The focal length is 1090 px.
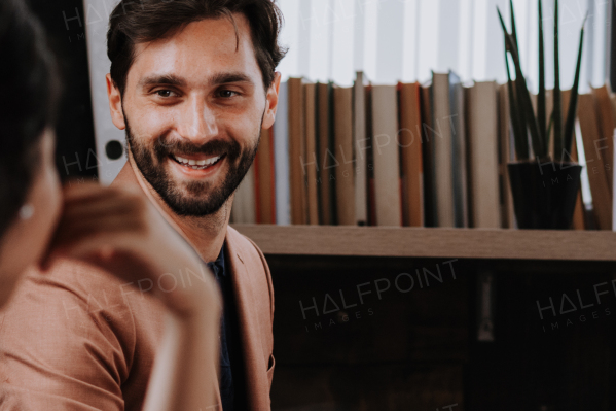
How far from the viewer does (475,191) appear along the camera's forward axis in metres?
2.03

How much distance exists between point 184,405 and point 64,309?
55 centimetres

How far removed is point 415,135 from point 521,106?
200mm

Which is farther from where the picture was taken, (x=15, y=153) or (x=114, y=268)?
(x=114, y=268)

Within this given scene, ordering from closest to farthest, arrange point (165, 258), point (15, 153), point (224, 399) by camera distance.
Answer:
point (15, 153)
point (165, 258)
point (224, 399)

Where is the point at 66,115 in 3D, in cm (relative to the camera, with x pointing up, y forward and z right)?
(16, 197, -44)

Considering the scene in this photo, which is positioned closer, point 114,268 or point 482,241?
point 114,268

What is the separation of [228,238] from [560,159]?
0.61 m

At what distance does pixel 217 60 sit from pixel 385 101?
40cm

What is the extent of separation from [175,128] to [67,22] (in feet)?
1.13

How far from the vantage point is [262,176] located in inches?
80.0

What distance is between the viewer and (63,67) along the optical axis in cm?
95

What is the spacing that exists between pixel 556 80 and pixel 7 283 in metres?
1.35

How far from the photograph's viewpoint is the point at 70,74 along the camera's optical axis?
1994 mm

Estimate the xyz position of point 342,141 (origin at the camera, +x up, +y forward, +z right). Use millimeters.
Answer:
(118, 2029, 65)

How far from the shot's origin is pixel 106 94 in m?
1.90

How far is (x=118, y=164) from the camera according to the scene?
1914 mm

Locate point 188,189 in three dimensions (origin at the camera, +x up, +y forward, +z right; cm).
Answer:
(3, 178, -19)

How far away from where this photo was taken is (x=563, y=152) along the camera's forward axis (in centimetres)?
195

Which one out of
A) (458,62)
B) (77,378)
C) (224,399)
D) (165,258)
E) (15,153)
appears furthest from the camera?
(458,62)

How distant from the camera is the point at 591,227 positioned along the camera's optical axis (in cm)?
209

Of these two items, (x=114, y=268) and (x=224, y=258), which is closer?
(x=114, y=268)

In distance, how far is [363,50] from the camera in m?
2.41
